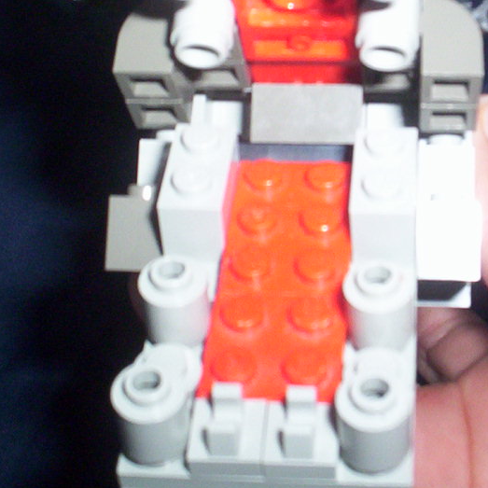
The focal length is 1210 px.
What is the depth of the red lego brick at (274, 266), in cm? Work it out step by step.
Edges: (299, 161), (267, 399)
Physical size ≈ 3.0 cm
Size in pixels = sqrt((299 - 267)^2 + (399 - 161)^2) = 240 px
Distance = focal length * physical size / size in pixels = 1210 * 3.0 / 240 = 15.1 cm
